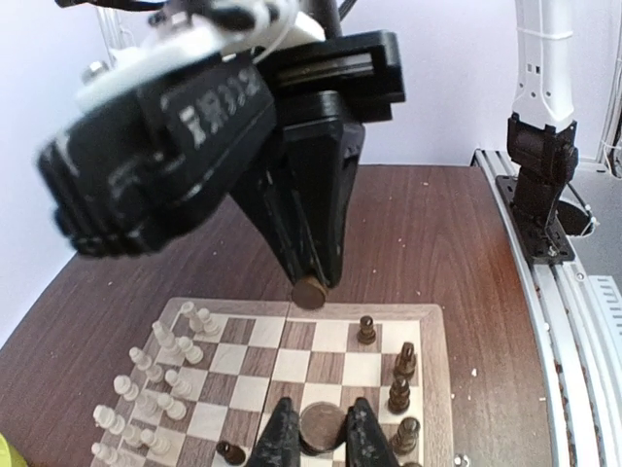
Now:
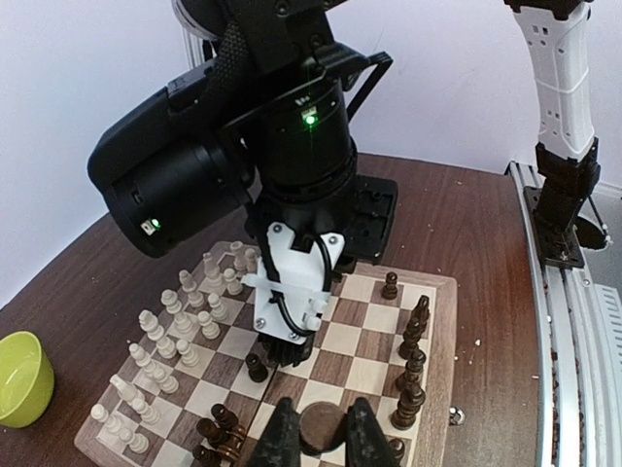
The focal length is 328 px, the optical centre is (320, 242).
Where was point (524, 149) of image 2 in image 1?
[489, 133]
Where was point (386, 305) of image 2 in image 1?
[365, 352]
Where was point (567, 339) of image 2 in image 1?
[569, 345]
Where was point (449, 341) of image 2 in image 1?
[443, 384]
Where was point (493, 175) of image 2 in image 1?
[460, 169]
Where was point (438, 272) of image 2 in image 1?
[418, 298]
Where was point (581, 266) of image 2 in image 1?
[572, 258]
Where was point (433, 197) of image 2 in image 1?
[400, 206]
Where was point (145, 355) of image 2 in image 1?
[111, 452]
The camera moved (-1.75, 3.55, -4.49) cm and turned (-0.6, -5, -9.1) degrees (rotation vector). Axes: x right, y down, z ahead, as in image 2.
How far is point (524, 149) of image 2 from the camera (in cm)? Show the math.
In image 1: (489, 133)
Lens distortion: too large to triangulate
Depth by eye ≈ 56.1 cm
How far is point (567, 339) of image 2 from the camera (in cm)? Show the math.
In image 1: (569, 345)
Lens distortion: too large to triangulate
Depth by eye ≈ 26.8 cm
